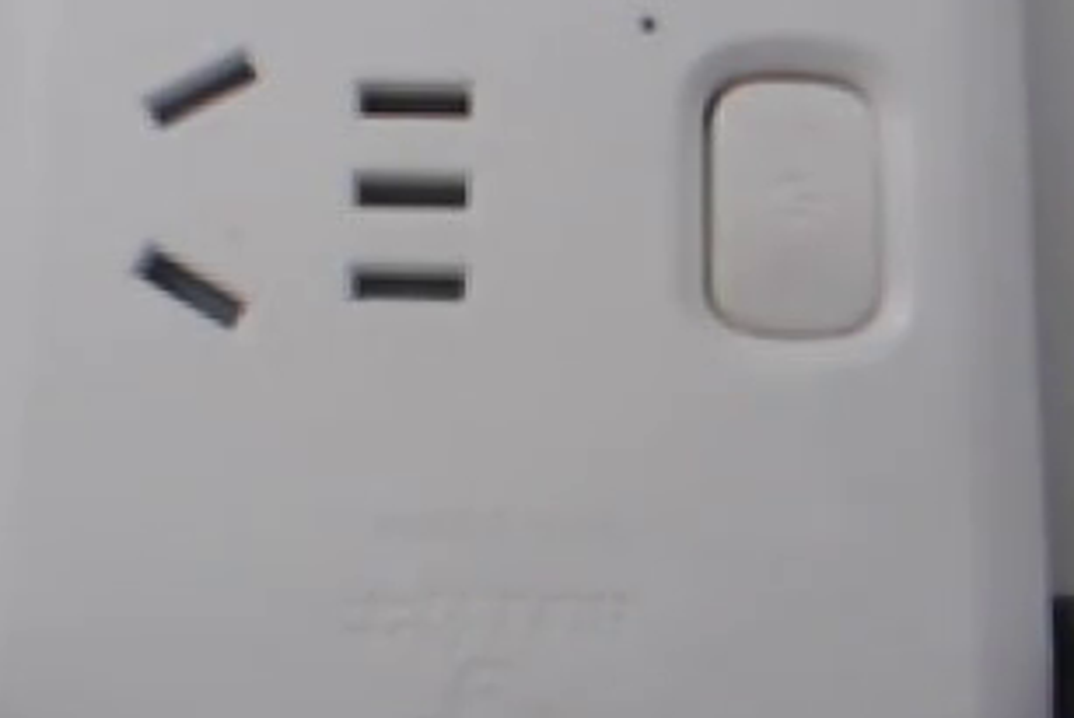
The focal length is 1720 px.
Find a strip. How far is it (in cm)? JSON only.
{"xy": [477, 457], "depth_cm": 10.7}
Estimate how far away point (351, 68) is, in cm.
11.3
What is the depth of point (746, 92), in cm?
11.3
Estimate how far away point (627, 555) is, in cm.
10.5
